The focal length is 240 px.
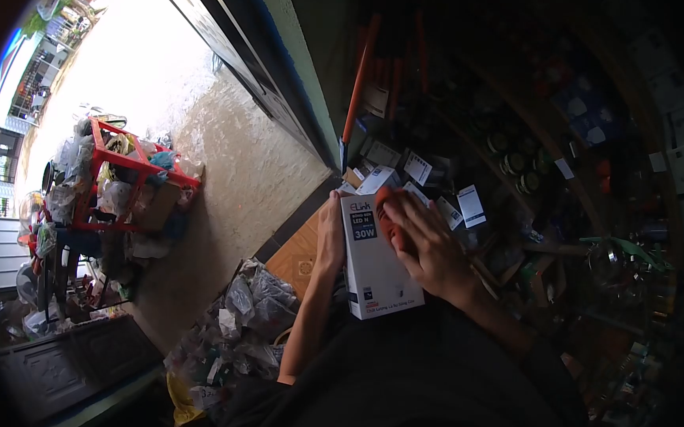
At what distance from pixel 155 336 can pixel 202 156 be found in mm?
1571

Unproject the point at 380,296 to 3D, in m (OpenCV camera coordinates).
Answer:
(0.055, 0.117, 0.326)

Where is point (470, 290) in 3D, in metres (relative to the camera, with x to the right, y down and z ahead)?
(0.182, 0.107, 0.297)

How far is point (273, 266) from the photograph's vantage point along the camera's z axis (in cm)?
140.9

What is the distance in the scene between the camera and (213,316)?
1289mm

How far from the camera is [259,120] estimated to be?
150.9cm

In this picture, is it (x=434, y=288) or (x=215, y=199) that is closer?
(x=434, y=288)

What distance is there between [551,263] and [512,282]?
0.328m

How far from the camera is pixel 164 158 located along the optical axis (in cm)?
115.5

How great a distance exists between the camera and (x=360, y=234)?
350 millimetres

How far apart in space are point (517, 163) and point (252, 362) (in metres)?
1.686

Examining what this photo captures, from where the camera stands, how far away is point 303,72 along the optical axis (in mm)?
472

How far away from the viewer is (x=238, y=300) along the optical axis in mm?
1163

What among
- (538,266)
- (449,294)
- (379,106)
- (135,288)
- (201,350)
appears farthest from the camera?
(135,288)

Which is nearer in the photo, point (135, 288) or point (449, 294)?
point (449, 294)

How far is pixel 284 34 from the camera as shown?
0.343 m

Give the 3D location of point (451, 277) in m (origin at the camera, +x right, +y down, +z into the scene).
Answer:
(0.150, 0.087, 0.300)

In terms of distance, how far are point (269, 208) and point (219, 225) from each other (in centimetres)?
38.4

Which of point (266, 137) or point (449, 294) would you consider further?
point (266, 137)

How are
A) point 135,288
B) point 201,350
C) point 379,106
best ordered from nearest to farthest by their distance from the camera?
point 379,106 → point 201,350 → point 135,288

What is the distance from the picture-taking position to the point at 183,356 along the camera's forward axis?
129.9 centimetres

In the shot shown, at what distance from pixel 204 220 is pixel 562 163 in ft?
6.234

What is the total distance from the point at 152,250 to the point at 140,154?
2.479 ft
